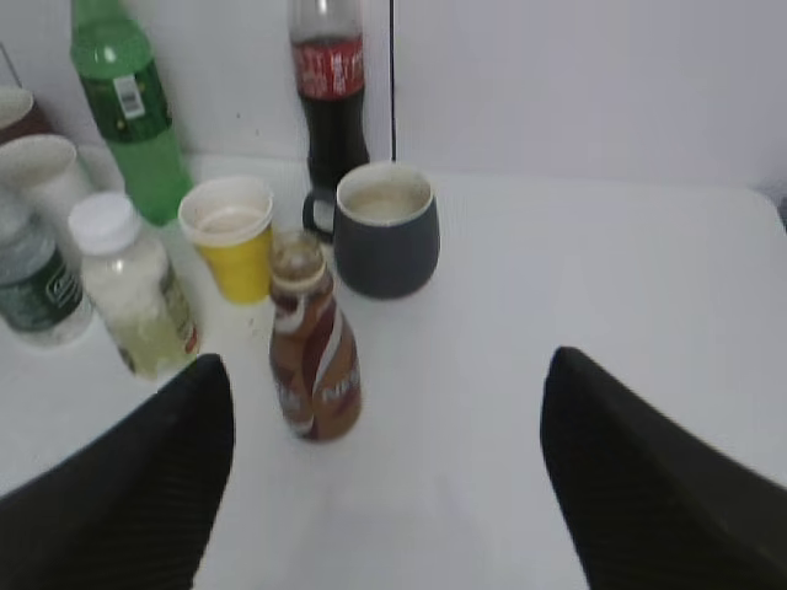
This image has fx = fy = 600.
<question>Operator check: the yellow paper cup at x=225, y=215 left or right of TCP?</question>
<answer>Left</answer>
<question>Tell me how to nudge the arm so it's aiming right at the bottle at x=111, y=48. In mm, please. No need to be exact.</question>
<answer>Left: 203 mm, up: 37 mm</answer>
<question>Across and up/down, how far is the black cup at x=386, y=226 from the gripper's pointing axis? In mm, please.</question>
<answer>Right: 3 mm, down: 78 mm</answer>
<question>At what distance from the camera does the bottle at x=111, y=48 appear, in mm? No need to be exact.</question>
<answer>Roughly 460 mm</answer>
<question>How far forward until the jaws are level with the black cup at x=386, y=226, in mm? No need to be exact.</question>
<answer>Roughly 314 mm</answer>
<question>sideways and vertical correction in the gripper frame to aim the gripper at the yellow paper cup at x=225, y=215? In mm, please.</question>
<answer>Left: 125 mm, down: 85 mm</answer>
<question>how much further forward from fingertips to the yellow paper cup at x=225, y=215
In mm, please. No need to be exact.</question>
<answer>Roughly 362 mm</answer>
